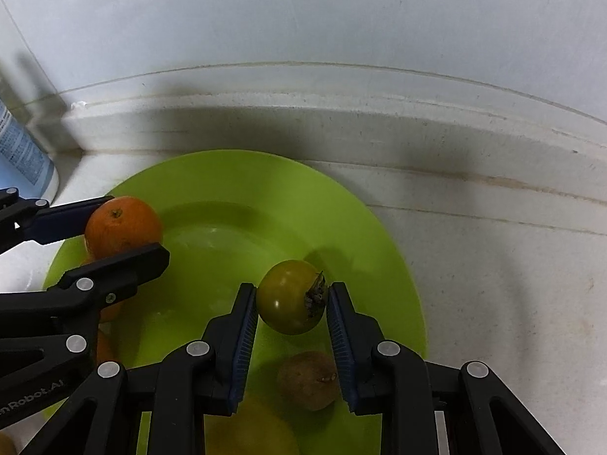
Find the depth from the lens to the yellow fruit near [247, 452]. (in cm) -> It's 7.4 centimeters away.
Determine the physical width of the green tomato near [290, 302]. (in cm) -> I'd put it at 2.7 centimeters.
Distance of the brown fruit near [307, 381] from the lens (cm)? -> That's 10.2 centimeters.
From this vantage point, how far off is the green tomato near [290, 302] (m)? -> Maybe 0.106 meters.
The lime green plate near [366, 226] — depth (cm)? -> Close to 14.2 centimeters.
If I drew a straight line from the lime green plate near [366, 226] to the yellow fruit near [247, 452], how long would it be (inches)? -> About 4.3 inches.
